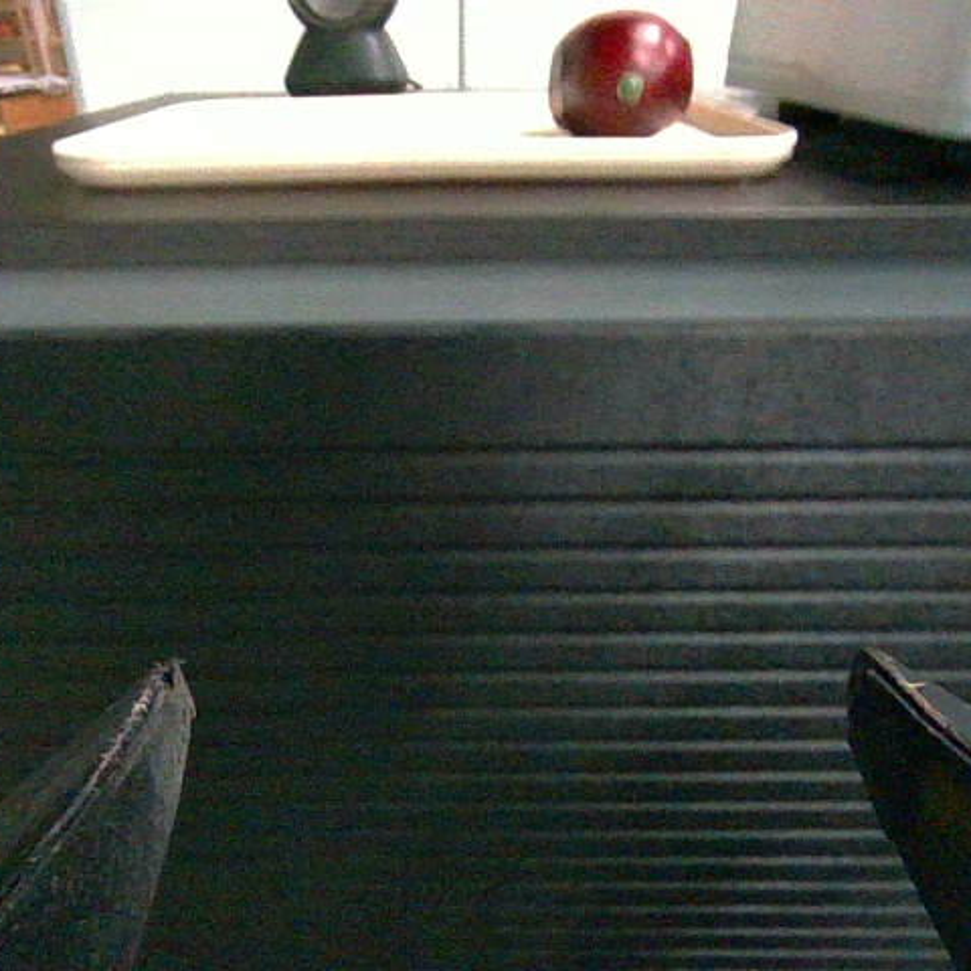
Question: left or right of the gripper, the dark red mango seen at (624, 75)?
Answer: Should be right.

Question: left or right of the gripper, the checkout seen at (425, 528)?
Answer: Should be left.

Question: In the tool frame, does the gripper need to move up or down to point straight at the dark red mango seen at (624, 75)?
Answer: Shift up.

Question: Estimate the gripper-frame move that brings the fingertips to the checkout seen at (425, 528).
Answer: It's 0.5 inches to the left, 4.1 inches down and 7.8 inches forward in the gripper's frame.

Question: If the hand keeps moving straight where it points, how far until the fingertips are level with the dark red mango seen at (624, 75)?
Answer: 11.9 inches along the approach axis.

